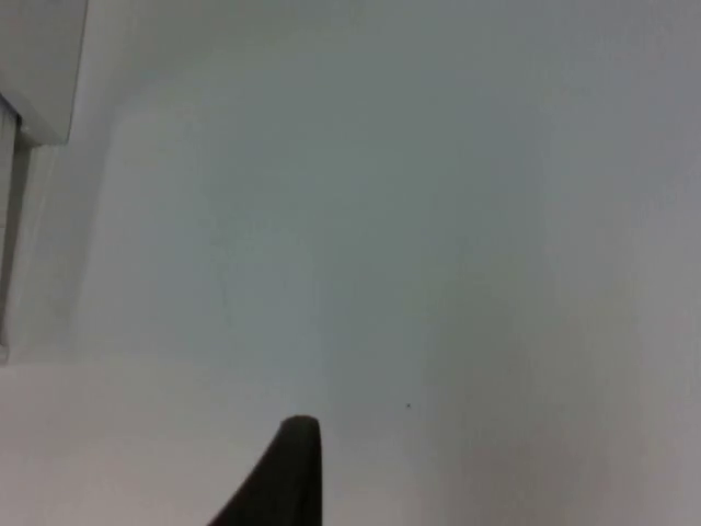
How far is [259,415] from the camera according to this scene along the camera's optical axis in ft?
1.279

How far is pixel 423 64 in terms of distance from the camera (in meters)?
0.480

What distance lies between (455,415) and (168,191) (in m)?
0.243

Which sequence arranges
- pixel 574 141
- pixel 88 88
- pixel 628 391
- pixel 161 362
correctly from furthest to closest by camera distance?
pixel 88 88
pixel 574 141
pixel 161 362
pixel 628 391

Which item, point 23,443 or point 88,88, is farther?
point 88,88

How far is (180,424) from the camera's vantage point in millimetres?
392

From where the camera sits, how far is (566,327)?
0.394 meters

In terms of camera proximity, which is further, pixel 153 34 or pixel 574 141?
pixel 153 34

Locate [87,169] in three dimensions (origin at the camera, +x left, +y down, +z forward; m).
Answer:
(0.184, -0.079, 0.472)

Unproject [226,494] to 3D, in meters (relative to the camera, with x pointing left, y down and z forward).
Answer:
(0.068, 0.118, 0.374)

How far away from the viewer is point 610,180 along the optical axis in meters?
0.429

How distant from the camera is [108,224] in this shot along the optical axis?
1.484ft

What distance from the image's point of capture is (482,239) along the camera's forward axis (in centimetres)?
42.1

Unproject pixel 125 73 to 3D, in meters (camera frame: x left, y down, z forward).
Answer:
(0.167, -0.156, 0.503)

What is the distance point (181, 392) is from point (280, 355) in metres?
0.063

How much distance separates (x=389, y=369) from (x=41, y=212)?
0.264m

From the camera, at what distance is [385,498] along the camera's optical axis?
0.365 m

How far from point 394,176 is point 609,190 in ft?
0.447

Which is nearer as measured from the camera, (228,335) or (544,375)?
(544,375)

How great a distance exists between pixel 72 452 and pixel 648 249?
1.190ft

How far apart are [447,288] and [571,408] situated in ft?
0.323

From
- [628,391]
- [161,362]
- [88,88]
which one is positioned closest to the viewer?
[628,391]

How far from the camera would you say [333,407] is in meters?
0.388
